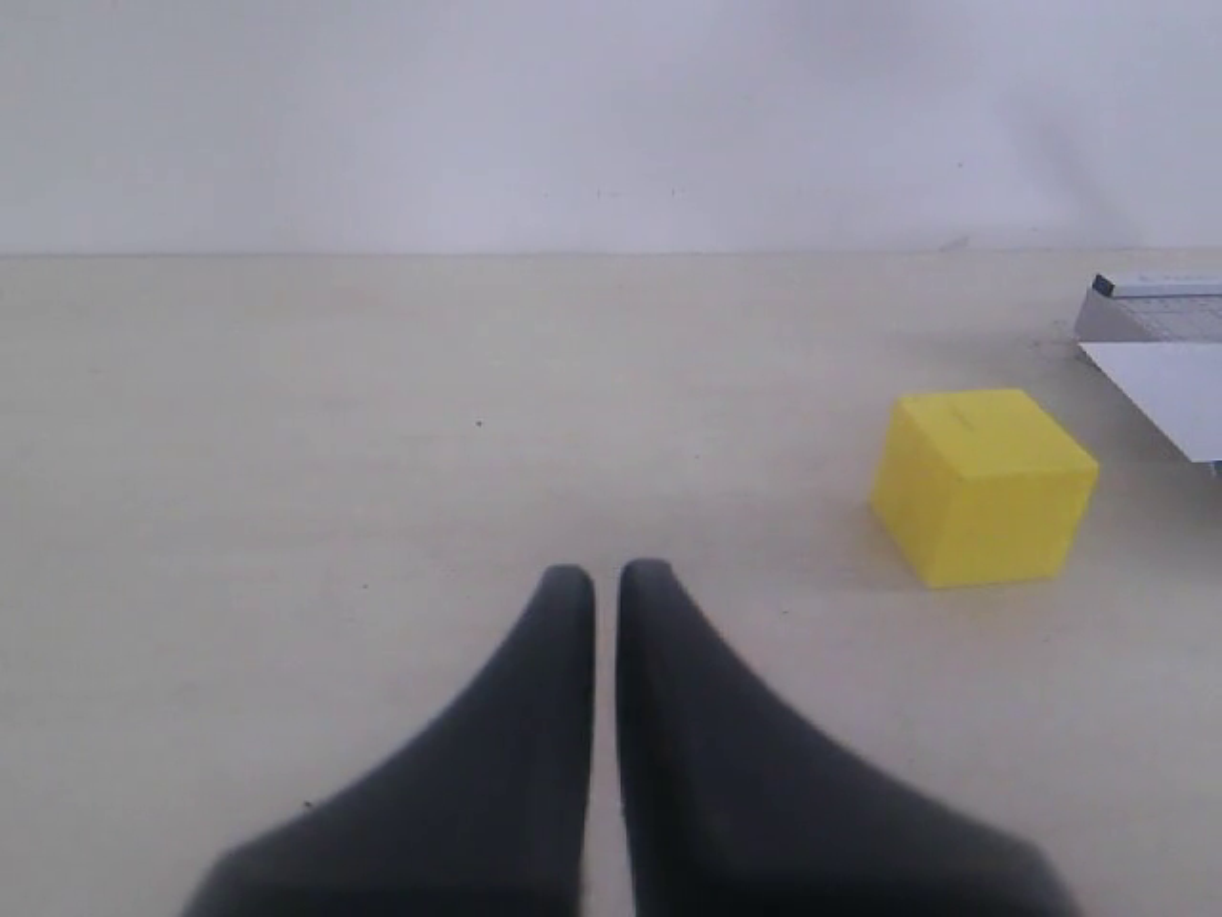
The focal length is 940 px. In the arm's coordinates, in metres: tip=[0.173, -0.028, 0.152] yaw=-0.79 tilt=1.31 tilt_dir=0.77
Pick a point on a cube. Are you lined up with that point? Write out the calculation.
Cube: at (982, 488)
Spot straight below the gripper: below the image
Gap right in the image ≈ 0.152 m
Gap up in the image ≈ 0.203 m
Image right, in the arm's axes = (cos(yaw), sin(yaw)) = (cos(-0.79), sin(-0.79)) = (0.704, -0.710)
Image up, in the arm's axes = (-sin(yaw), cos(yaw)) = (0.710, 0.704)
Move = gap right * image right + gap up * image up = 0.152 * (0.704, -0.710) + 0.203 * (0.710, 0.704) = (0.251, 0.035) m
Goal = tip + move = (0.173, -0.028) + (0.251, 0.035) = (0.424, 0.007) m
Distance to move = sqrt(0.251^2 + 0.035^2) = 0.253 m
Lined up (within 0.02 m)? 0.253 >= 0.02, so no
